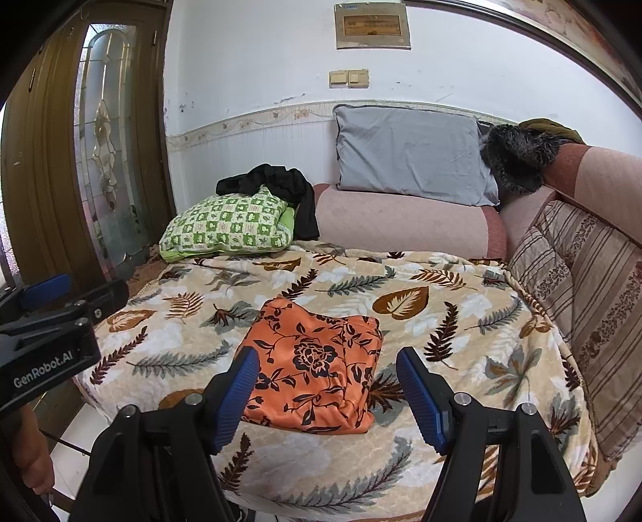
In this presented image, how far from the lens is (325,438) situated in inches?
12.21

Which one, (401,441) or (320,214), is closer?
(401,441)

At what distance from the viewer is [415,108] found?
784 mm

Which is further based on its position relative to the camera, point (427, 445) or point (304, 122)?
point (304, 122)

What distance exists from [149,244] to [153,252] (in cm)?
39.5

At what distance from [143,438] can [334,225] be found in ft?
2.743

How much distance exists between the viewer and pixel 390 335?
0.510m

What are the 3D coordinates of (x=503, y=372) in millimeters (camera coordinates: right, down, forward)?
(349, 175, 369)

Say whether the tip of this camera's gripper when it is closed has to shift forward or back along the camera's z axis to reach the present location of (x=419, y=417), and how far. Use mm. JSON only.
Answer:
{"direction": "back", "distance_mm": 45}

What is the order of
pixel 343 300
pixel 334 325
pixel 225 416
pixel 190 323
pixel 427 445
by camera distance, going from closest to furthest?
pixel 225 416 → pixel 427 445 → pixel 334 325 → pixel 190 323 → pixel 343 300

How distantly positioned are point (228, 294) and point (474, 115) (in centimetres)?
116.6

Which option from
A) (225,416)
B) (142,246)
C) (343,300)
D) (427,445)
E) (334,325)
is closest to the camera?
(225,416)

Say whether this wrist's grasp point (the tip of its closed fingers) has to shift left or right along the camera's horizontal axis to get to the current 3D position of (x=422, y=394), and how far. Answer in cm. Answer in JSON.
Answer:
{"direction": "right", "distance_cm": 3.7}

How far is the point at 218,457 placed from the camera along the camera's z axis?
283mm

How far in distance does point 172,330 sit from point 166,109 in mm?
1313

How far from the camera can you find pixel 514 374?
1.168 ft

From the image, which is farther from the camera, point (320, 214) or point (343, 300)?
point (320, 214)

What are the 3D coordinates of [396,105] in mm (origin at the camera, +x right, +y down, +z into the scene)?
(297, -747, 807)

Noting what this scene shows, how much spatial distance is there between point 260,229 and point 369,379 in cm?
58.7

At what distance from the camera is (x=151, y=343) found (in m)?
0.454

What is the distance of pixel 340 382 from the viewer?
0.339m

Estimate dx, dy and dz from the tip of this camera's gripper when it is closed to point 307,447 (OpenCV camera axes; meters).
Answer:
(-0.027, 0.200, 0.170)

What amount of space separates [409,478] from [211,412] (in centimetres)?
31.9

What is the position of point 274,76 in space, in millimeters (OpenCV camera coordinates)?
(-242, -976, 843)

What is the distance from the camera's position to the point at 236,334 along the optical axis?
19.94 inches

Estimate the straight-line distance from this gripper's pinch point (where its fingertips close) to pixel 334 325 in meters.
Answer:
0.334

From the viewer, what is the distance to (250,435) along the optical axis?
31.4cm
